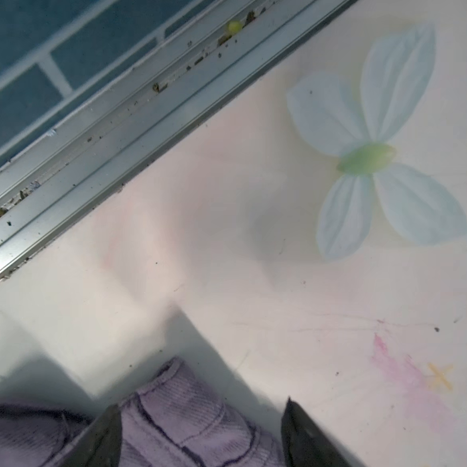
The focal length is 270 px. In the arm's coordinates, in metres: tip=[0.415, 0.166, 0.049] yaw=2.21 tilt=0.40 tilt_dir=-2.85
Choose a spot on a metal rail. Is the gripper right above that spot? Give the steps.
Metal rail: at (1, 230)
Where the gripper would land: (187, 354)
Gap right in the image ≈ -0.109 m
Gap up in the image ≈ 0.060 m
Image right, in the arm's axes = (cos(yaw), sin(yaw)) = (cos(2.21), sin(2.21)) = (-0.597, 0.803)
Image up, in the arm's axes = (-sin(yaw), cos(yaw)) = (-0.803, -0.597)
Move = gap right × image right + gap up × image up = -0.109 × (-0.597, 0.803) + 0.060 × (-0.803, -0.597) = (0.017, -0.123) m
Goal = tip + move = (0.415, 0.166) + (0.017, -0.123) = (0.432, 0.043) m
Distance to move = √(0.017² + (-0.123)²) = 0.124 m
Lined up (within 0.02 m)? 0.124 ≥ 0.02, so no
